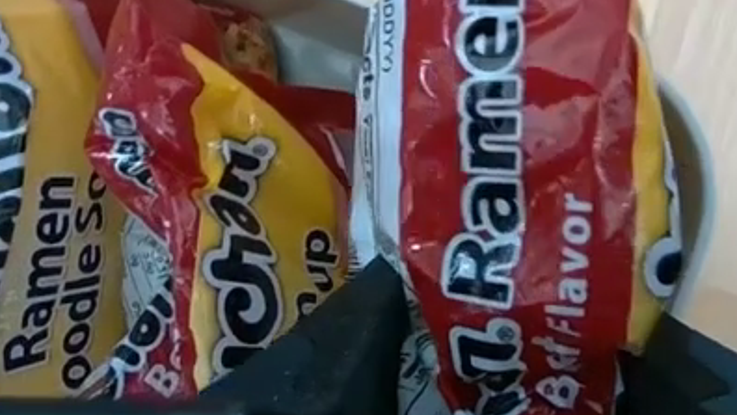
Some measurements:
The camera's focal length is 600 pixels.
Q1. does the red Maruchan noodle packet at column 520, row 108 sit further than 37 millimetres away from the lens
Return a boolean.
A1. True

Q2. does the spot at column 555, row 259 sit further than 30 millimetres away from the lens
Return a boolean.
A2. True

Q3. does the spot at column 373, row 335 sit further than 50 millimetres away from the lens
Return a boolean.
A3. True

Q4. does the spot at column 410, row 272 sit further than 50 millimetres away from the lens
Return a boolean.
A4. True

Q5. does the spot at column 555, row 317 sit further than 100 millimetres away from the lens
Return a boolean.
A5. False

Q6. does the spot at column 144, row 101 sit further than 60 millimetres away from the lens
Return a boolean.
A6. True

